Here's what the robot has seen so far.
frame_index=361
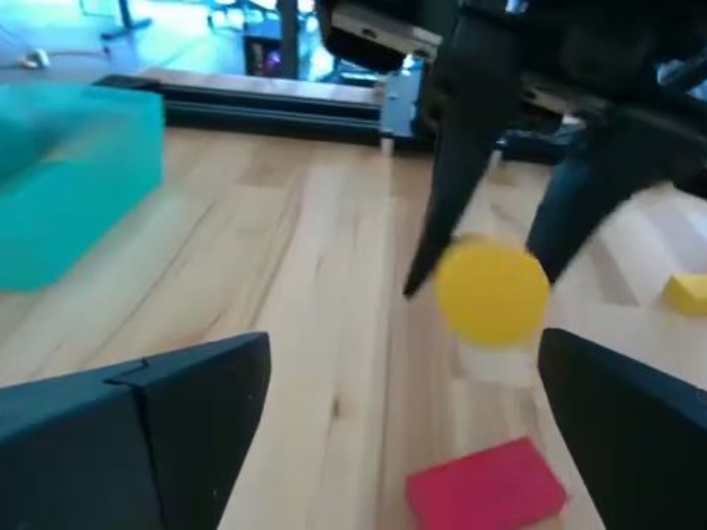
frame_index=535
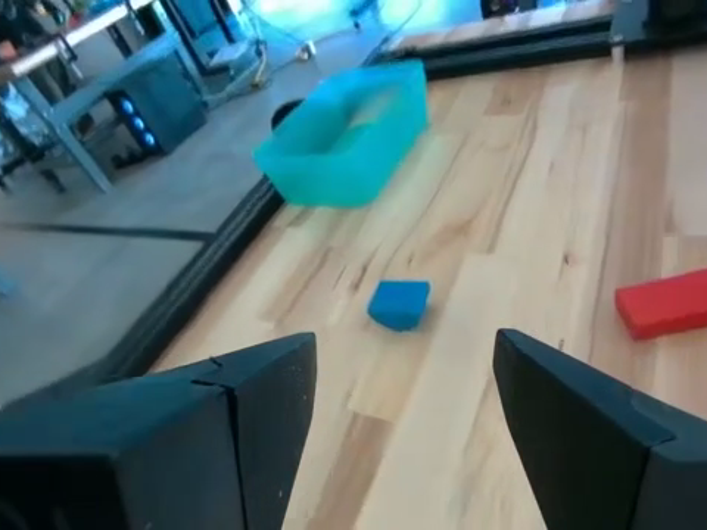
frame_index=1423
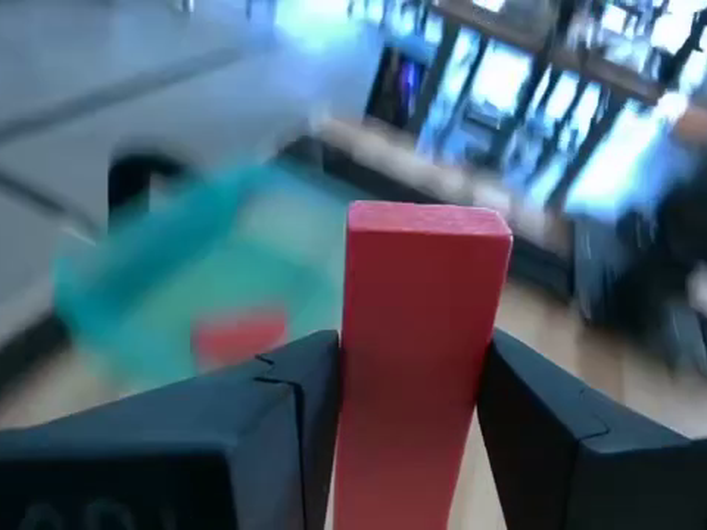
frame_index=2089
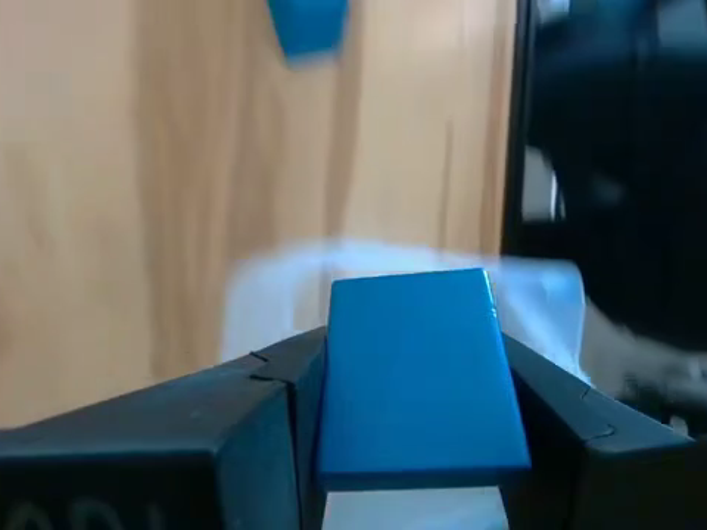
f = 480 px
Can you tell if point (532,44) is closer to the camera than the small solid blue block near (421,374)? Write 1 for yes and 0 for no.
0
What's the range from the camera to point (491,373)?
76 mm
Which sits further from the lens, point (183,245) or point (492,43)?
point (492,43)
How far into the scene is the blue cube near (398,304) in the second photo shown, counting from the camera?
331 mm
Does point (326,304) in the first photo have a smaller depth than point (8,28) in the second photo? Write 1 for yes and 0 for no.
1
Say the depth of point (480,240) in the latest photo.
314 mm
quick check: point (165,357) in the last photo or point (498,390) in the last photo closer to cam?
point (498,390) in the last photo
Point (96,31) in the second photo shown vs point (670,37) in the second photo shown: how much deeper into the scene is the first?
2953 mm
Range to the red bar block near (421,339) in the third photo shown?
92 mm
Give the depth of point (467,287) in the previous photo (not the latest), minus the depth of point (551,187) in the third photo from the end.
-310 mm
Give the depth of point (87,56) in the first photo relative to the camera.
3352 mm
